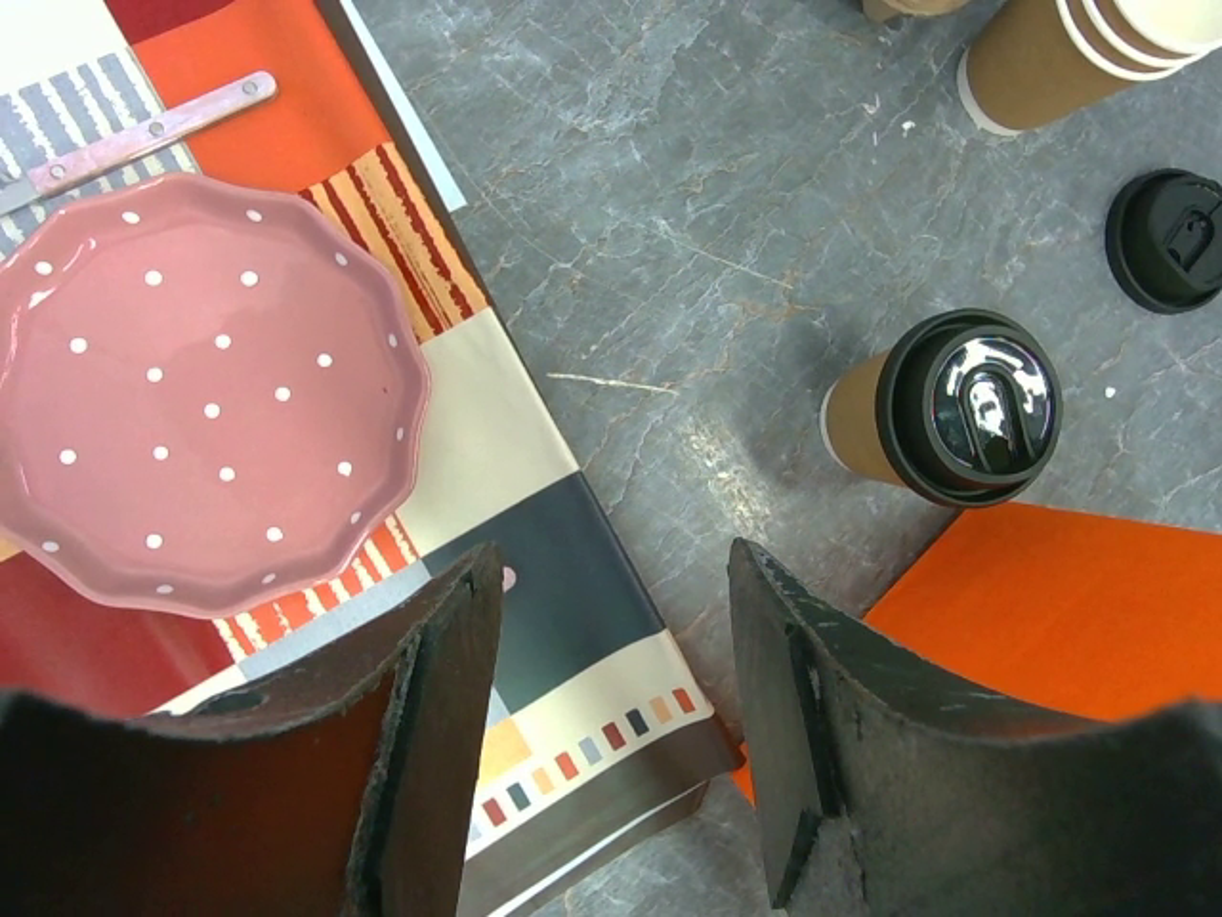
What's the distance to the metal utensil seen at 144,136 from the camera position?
Close to 0.344 m.

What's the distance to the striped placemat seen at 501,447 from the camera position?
Close to 0.376 m.

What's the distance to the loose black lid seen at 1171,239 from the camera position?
Close to 0.442 m.

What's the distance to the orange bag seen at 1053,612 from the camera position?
Close to 0.318 m.

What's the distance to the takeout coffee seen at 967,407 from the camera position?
Close to 0.317 m.

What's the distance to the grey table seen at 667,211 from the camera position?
Close to 0.400 m.

